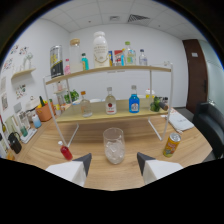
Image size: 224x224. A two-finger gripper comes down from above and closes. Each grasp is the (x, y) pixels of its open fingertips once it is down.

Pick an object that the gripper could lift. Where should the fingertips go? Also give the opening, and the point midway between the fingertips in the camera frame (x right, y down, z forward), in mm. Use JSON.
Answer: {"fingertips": [[59, 147], [66, 148]], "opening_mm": 38, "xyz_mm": [-197, 143, 292]}

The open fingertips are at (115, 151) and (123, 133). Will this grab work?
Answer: No

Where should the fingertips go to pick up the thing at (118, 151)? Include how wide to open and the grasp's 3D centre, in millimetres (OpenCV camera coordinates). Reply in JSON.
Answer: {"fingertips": [[100, 141], [127, 139]], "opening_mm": 86, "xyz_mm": [6, 90, 269]}

